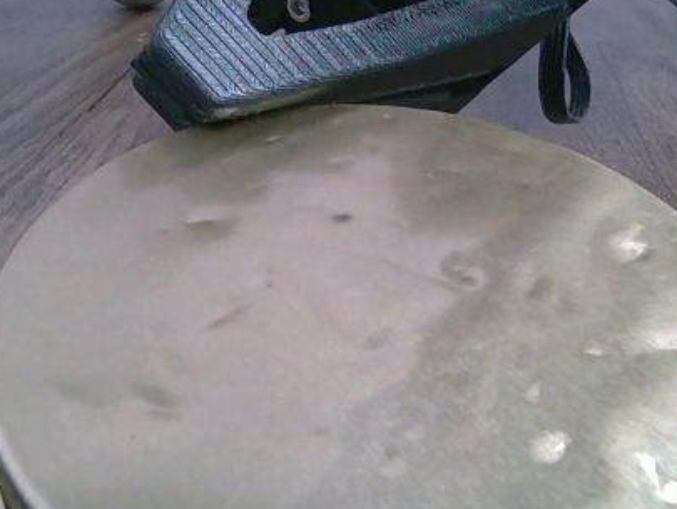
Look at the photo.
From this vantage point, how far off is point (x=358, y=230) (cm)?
7.8 centimeters.

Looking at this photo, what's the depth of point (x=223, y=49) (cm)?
9.9 centimeters.

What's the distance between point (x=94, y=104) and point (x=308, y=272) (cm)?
21.5 centimeters.

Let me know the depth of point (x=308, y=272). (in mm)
73 millimeters.

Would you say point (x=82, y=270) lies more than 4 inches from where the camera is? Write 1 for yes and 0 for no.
0

